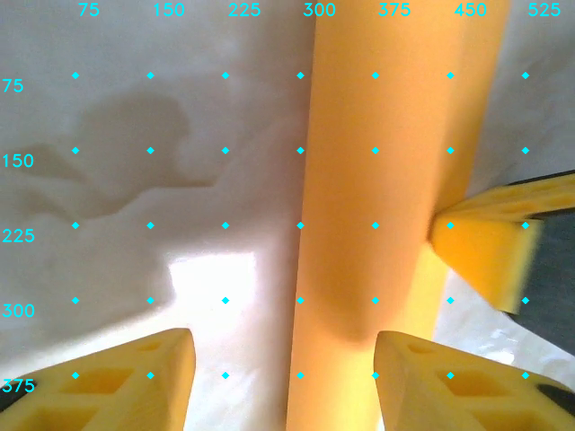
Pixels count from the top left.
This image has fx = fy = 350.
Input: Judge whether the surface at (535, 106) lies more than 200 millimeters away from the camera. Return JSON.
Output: {"value": false}
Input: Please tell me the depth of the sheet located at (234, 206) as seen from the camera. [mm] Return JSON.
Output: {"value_mm": 103}
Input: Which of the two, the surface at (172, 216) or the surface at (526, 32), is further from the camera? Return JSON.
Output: {"value": "surface at (526, 32)"}
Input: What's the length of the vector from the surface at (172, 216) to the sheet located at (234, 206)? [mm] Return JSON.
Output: {"value_mm": 17}
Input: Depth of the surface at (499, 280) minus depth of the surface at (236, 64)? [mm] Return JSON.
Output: {"value_mm": 24}
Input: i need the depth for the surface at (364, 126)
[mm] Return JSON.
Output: {"value_mm": 97}
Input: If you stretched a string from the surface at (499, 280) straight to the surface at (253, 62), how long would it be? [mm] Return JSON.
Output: {"value_mm": 101}
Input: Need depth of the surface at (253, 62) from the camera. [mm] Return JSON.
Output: {"value_mm": 91}
